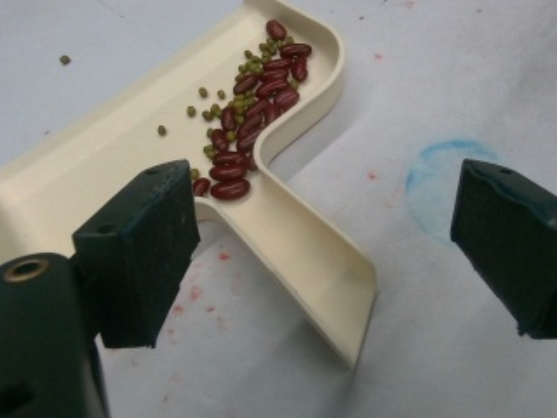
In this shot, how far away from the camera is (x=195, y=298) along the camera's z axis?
0.147 meters

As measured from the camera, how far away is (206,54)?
21.6 centimetres

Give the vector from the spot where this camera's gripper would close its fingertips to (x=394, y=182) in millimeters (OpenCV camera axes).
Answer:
(35, -7, 45)

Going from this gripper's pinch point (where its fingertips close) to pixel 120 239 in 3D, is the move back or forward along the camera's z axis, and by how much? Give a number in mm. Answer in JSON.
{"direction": "back", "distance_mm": 35}

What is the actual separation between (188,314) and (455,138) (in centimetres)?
13.0

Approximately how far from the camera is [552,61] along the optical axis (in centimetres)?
16.3

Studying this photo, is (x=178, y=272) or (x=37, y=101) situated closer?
(x=178, y=272)

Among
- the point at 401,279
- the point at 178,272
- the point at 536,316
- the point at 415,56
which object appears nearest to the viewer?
the point at 536,316

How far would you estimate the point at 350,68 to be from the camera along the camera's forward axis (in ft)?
0.617

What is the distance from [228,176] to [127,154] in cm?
5.9

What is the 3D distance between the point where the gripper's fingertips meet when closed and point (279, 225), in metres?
0.050

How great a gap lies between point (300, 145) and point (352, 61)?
2.24 inches

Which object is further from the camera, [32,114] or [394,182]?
[32,114]

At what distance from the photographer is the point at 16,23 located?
0.276 m

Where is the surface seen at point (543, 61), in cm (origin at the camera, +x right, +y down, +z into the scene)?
(12.3, -6.8, 16.4)

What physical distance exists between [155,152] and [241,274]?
0.080 meters

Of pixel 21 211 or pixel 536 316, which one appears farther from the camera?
pixel 21 211

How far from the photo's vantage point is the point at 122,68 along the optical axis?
22.6cm

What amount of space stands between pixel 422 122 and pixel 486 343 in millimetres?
94

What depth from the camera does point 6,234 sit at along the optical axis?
0.580 ft

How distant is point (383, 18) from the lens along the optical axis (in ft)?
0.658

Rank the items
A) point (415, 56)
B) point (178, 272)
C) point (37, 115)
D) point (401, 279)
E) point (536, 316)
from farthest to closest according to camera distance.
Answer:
point (37, 115), point (415, 56), point (401, 279), point (178, 272), point (536, 316)

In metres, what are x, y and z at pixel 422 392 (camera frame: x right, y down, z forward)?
(0.045, 0.058, 0.115)

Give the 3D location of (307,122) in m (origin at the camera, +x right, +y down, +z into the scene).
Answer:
(0.013, -0.038, 0.168)

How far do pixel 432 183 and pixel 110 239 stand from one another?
0.121 meters

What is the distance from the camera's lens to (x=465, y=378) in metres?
0.114

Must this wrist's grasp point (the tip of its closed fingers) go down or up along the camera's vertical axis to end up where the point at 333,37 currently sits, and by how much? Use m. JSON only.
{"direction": "up", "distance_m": 0.076}
